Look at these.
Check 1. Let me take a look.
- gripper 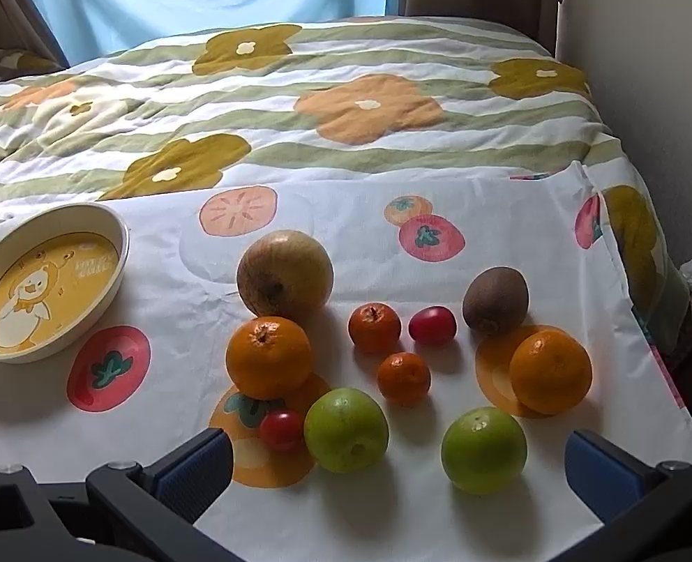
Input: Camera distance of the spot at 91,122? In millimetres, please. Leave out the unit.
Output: 1080
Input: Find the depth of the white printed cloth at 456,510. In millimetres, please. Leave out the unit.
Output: 301
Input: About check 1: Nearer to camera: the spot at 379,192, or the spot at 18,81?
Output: spot at 379,192
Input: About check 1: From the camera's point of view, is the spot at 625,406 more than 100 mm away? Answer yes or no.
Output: Yes
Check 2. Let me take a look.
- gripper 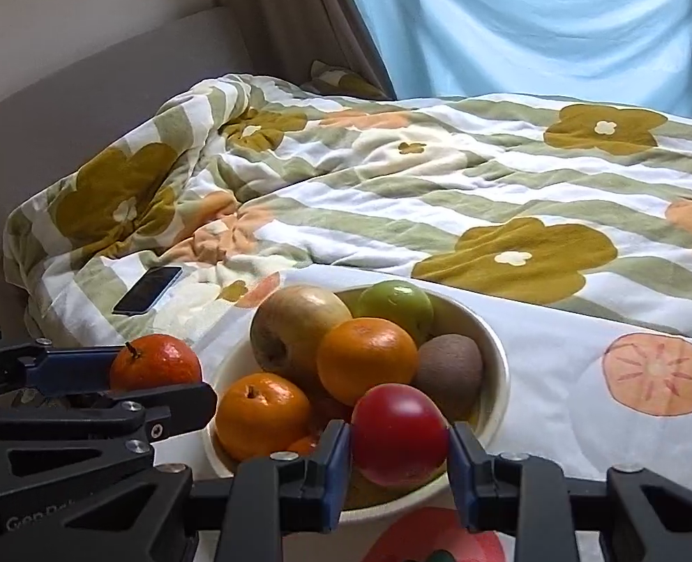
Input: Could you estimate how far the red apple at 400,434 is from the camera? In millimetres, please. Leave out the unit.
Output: 131
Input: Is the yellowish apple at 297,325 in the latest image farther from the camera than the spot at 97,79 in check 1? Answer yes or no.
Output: No
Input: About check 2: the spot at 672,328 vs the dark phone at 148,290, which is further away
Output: dark phone at 148,290
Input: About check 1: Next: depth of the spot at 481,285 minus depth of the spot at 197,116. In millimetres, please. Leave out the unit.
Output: -646
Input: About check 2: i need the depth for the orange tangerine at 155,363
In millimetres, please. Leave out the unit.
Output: 191
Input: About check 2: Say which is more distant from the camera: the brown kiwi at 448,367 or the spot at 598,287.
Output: spot at 598,287
